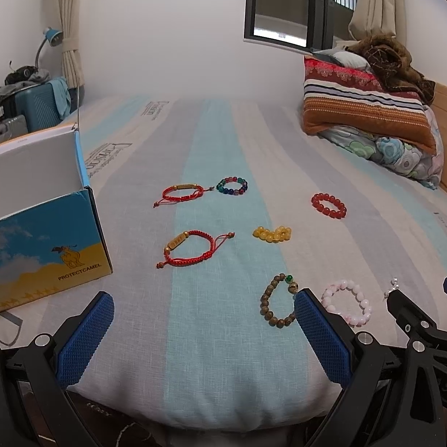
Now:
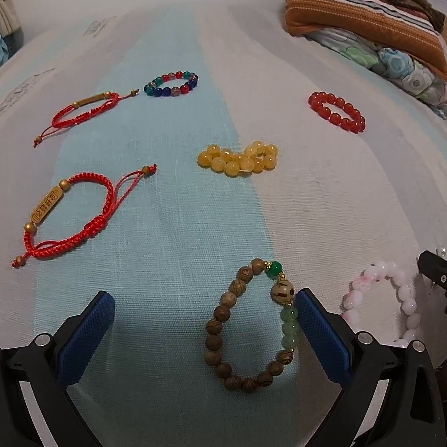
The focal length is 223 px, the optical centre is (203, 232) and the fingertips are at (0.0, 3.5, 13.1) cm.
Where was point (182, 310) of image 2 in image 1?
[250, 291]
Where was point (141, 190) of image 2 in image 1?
[227, 244]
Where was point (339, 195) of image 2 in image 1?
[322, 252]
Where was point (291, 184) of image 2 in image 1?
[297, 247]
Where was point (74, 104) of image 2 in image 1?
[174, 187]
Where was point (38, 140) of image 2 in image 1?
[156, 204]
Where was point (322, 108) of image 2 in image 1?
[318, 205]
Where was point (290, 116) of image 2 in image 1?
[299, 210]
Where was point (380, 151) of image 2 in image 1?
[354, 228]
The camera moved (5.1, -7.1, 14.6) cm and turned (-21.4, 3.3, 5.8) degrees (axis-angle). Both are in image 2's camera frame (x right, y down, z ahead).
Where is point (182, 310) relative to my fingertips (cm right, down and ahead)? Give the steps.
In image 1: (250, 291)
Lens distortion: small
Corrected for the turn = (250, 291) rotated by (21.4, -3.3, -5.8) degrees = (237, 202)
Shift in y = 202 - 310 = -108 px
Pixels from centre = 202 - 232 = -30 px
Depth = (focal length × move down - pixels from centre × move ahead) / shift = (223 × (-7.1) - (-30) × 14.6) / (-108) = (-1583.3 - (-438)) / (-108) = -1145.3 / (-108) = 10.6 cm
Right of the camera ≈ -1.1 cm
Down from the camera ≈ 3.9 cm
Offset = (right, down, depth) - fingertips = (-1.1, 3.9, 10.6) - (0.0, 3.5, 13.1) = (-1.1, 0.4, -2.5) cm
Would the fingertips close on that exact spot? yes
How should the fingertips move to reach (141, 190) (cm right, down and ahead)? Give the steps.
In image 1: (227, 244)
Lens distortion: small
Corrected for the turn = (227, 244) rotated by (21.4, -3.3, -5.8) degrees = (212, 156)
Shift in x = 212 - 141 = 71 px
Pixels from centre = 212 - 203 = 9 px
Depth = (focal length × move right - pixels from centre × move ahead) / shift = (223 × 5.1 - 9 × 14.6) / 71 = (1137.3 - 131.4) / 71 = 1005.9 / 71 = 14.2 cm
Right of the camera ≈ -4.1 cm
Down from the camera ≈ -2.8 cm
Offset = (right, down, depth) - fingertips = (-4.1, -2.8, 14.2) - (0.0, 3.5, 13.1) = (-4.1, -6.3, 1.1) cm
Would the fingertips close on that exact spot? no
